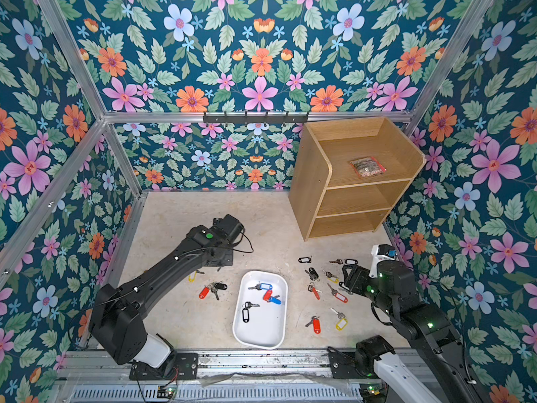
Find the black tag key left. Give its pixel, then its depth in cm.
(214, 287), 90.9 cm
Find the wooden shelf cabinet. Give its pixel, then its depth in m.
(326, 193), 0.814 m
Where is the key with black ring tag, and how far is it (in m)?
(313, 275), 0.938 m
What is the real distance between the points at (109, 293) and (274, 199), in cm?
88.4
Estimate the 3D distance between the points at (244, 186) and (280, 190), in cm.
18.3
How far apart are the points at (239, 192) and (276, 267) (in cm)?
43.7
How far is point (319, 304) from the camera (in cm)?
87.9
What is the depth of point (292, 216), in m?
1.131
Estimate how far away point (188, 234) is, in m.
0.566
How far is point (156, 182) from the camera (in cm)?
123.1
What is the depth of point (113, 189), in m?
1.070
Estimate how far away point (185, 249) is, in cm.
53.1
